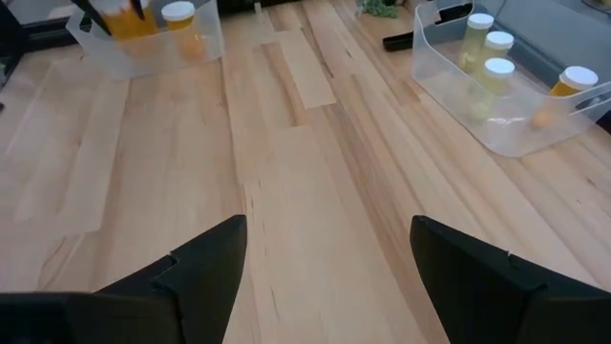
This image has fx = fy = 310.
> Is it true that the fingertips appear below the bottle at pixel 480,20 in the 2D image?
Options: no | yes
yes
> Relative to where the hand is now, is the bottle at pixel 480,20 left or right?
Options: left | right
right
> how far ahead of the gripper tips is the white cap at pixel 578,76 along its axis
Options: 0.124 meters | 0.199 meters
0.199 meters
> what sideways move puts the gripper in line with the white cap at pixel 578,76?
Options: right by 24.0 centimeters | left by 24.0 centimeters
right by 24.0 centimeters
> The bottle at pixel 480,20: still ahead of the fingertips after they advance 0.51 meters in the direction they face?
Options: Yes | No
No
